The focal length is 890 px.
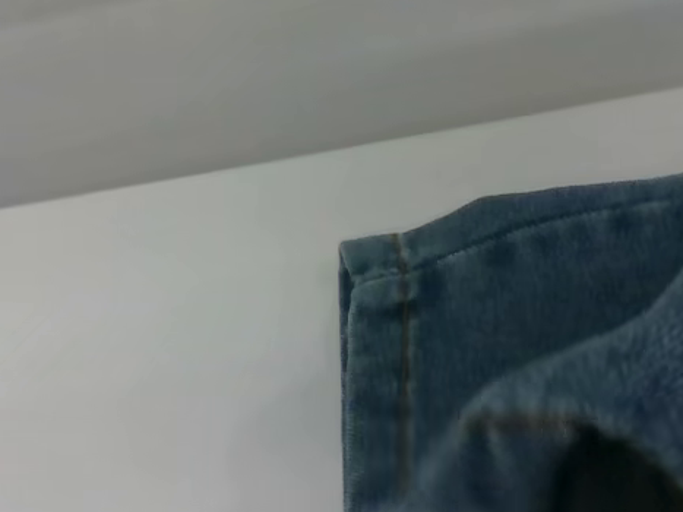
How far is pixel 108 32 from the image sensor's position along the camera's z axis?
1.075 feet

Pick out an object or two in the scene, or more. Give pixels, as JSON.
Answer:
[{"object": "stitched leg hem", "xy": [400, 354]}]

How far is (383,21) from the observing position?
337mm

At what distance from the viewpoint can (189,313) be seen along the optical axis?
0.907ft

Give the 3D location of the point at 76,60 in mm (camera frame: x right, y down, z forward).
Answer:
(-96, -71, 337)

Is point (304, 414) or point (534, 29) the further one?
point (534, 29)

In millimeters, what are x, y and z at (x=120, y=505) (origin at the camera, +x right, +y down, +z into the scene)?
(-60, 69, 247)

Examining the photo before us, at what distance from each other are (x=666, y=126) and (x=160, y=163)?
206 mm

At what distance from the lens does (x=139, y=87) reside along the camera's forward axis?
0.352m

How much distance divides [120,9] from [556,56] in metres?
0.164

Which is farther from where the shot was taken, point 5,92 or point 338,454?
point 5,92

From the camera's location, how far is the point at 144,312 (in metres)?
0.279

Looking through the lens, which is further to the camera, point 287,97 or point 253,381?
point 287,97

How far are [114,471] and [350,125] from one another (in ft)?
0.595

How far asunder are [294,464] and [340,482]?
0.045ft

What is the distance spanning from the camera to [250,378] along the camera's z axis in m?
0.262

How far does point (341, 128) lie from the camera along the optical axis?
1.238 feet

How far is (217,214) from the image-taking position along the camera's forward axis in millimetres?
295
